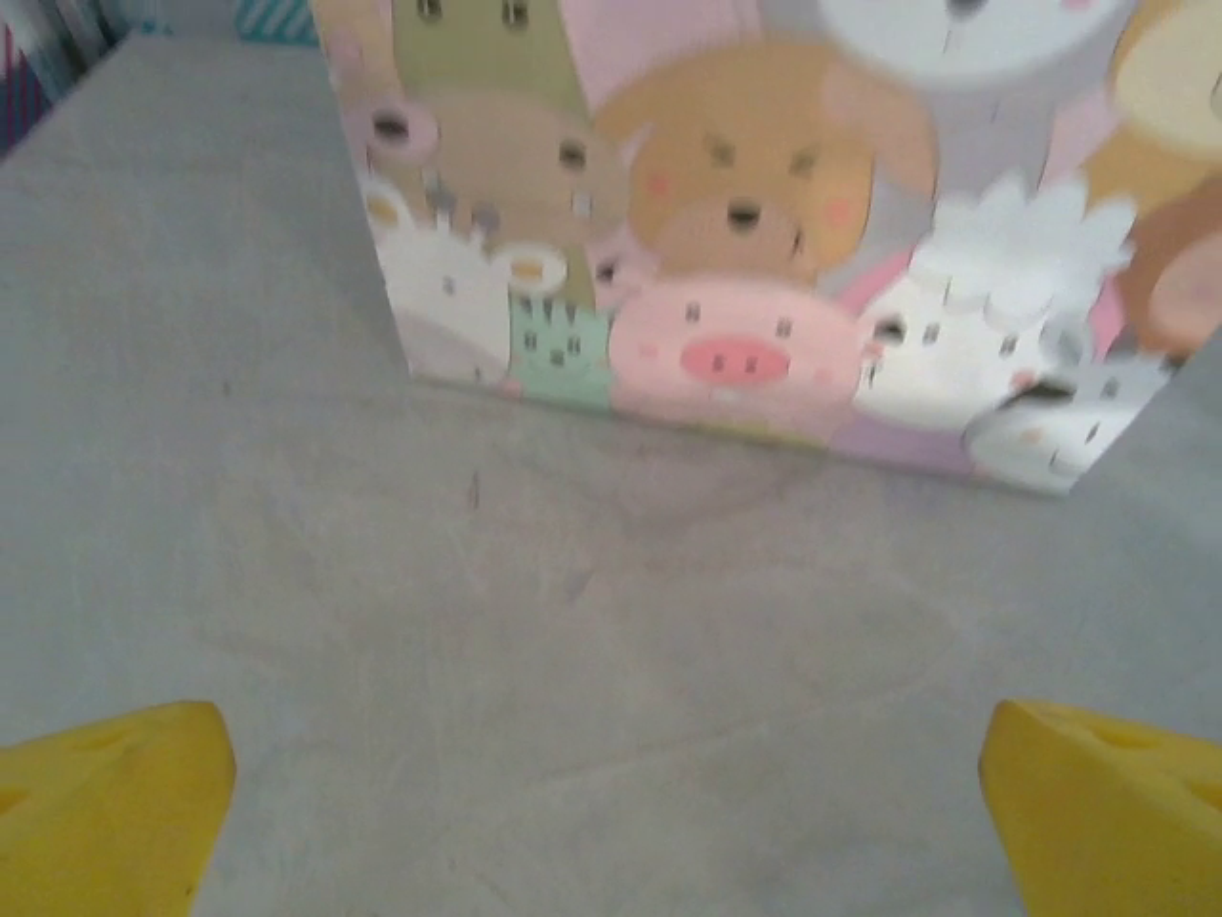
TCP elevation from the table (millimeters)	87
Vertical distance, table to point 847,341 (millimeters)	50
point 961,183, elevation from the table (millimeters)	97
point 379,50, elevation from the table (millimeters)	107
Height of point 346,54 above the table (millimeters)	105
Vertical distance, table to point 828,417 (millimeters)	18
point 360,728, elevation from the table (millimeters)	0
